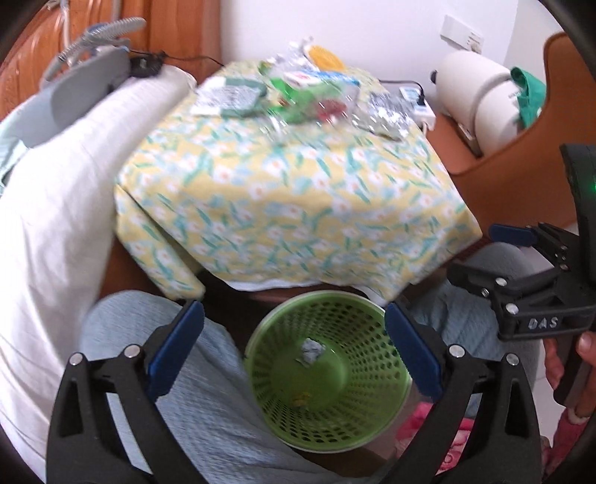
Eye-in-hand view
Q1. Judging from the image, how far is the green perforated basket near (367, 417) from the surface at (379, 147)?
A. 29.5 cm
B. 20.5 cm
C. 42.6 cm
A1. C. 42.6 cm

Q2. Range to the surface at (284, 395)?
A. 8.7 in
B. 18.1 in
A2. B. 18.1 in

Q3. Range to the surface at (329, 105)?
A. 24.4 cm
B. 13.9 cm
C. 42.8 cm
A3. A. 24.4 cm

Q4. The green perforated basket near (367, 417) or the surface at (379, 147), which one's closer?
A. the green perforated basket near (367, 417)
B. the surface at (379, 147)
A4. B. the surface at (379, 147)

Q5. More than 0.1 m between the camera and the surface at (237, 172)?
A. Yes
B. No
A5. A. Yes

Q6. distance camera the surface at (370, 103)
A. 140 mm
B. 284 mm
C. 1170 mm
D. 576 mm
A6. B. 284 mm

